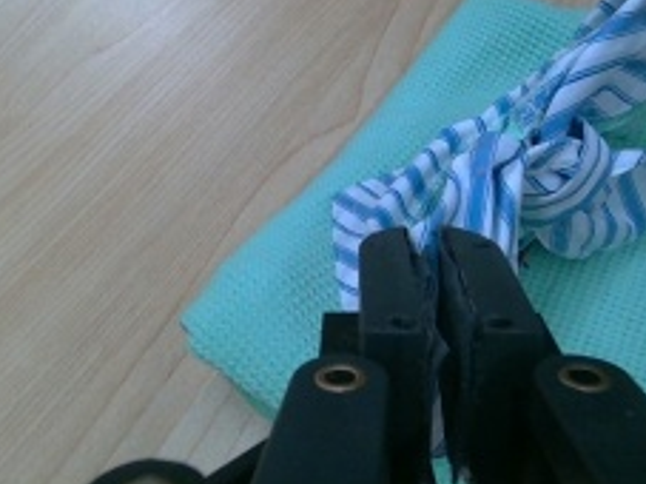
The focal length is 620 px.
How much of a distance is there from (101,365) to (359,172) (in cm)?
10.0

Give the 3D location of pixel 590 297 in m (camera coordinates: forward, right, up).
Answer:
(0.176, 0.078, -0.016)

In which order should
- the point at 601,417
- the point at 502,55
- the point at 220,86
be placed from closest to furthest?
the point at 601,417
the point at 502,55
the point at 220,86

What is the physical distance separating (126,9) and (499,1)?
0.151m

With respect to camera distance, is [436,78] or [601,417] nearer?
[601,417]

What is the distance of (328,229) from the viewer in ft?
0.620

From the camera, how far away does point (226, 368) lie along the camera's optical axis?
0.566ft

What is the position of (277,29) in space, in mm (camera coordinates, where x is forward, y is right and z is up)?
(245, -18, 83)

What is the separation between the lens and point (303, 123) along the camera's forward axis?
0.222 meters

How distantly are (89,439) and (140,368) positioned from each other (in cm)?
2.4

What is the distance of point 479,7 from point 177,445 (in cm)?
17.9

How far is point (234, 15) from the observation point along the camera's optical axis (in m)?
0.252

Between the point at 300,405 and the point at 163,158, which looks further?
the point at 163,158

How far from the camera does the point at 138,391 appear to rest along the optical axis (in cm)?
18.4

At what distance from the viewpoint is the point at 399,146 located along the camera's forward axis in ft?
0.668

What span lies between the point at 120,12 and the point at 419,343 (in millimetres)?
232

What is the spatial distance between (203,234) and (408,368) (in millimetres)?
139

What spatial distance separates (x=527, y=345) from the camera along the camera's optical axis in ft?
0.243

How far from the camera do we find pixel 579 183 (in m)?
0.155

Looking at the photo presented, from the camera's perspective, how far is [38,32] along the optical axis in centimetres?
26.0

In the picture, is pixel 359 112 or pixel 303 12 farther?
pixel 303 12

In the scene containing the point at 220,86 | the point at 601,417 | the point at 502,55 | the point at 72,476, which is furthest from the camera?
the point at 220,86

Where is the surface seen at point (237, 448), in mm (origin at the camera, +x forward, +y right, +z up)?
(172, -23, -57)
